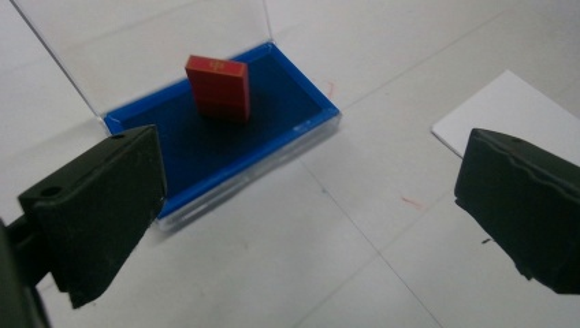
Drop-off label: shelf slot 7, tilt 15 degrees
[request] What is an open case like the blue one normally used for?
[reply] It is normally used for holding or storing small items.
[request] what depth is the surface at column 412, row 227 at
[reply] approx. 7.2 in
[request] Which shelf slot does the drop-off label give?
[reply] The drop-off label gives shelf slot 7.
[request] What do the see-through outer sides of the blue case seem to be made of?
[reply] Clear plastic
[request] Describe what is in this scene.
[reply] A red block stands in an open blue case on a pale surface marked with thin lines. A flat white sheet lies off to the right, and two dark gripper jaws reach in from the left and right edges.
